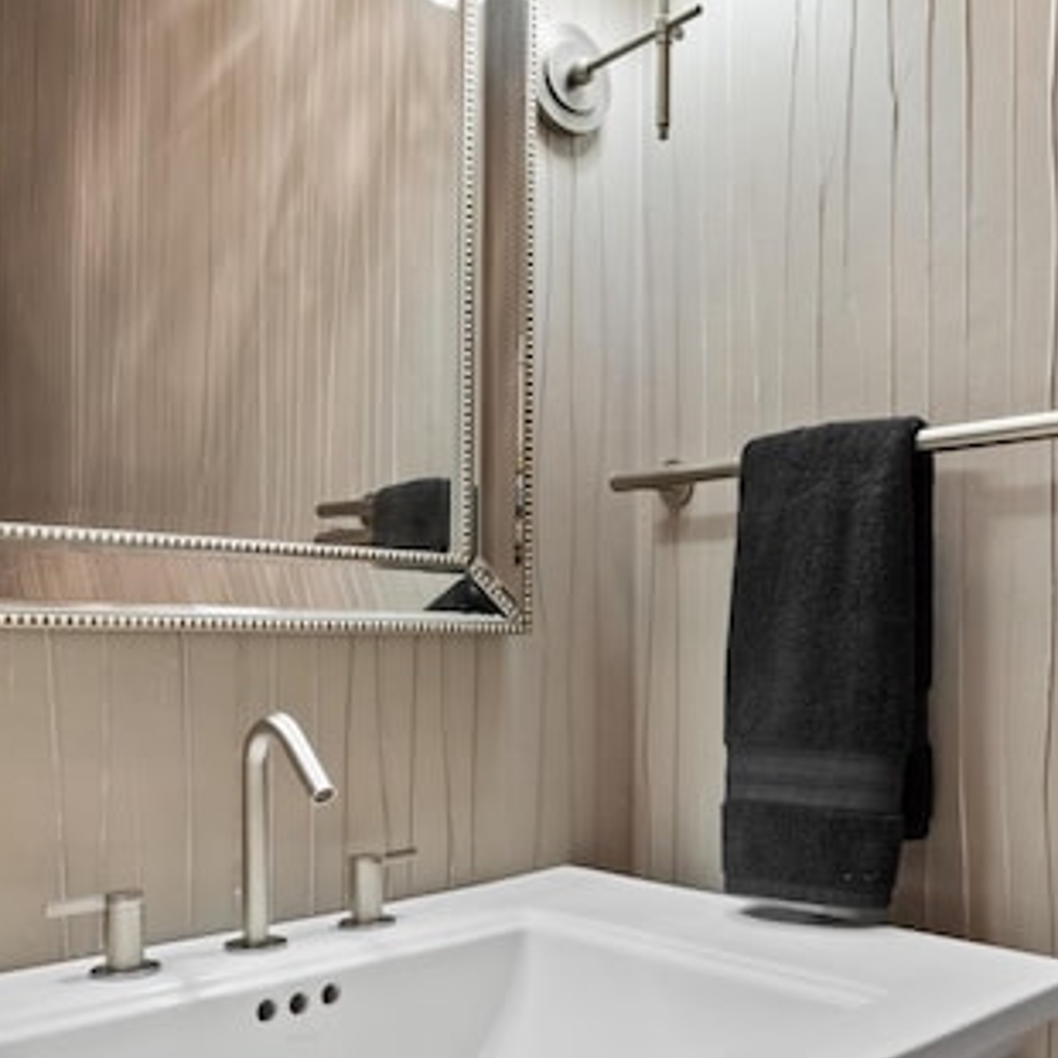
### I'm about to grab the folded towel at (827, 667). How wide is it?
6.0 inches

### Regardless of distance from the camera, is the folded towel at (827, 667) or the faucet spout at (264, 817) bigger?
The folded towel

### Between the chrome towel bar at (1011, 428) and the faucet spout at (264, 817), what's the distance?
23.1 inches

